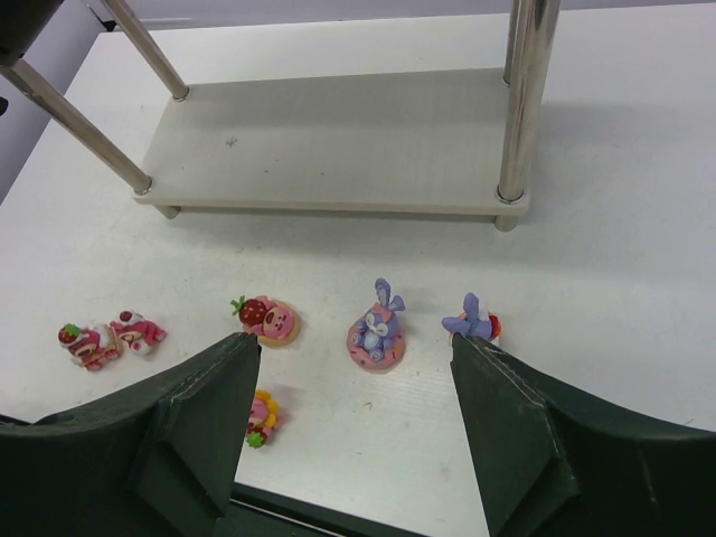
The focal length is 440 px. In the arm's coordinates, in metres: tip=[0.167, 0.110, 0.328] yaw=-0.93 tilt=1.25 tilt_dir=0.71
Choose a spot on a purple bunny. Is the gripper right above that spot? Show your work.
Purple bunny: pixel (376, 329)
Spot straight below the gripper: (419, 401)
Gap right in the picture ≈ -0.037 m
Gap up in the picture ≈ 0.070 m
Picture right, in the arm's axes = (cos(yaw), sin(yaw)) = (cos(-0.93), sin(-0.93)) = (0.598, -0.802)
Picture up, in the arm's axes = (-sin(yaw), cos(yaw)) = (0.802, 0.598)
Move = gap right · picture right + gap up · picture up = -0.037 · (0.598, -0.802) + 0.070 · (0.802, 0.598) = (0.034, 0.072) m
New position = tip + move = (0.167, 0.110) + (0.034, 0.072) = (0.201, 0.182) m
Length of the move = √(0.034² + 0.072²) = 0.080 m
Lined up (within 0.02 m)? 0.080 ≥ 0.02, so no
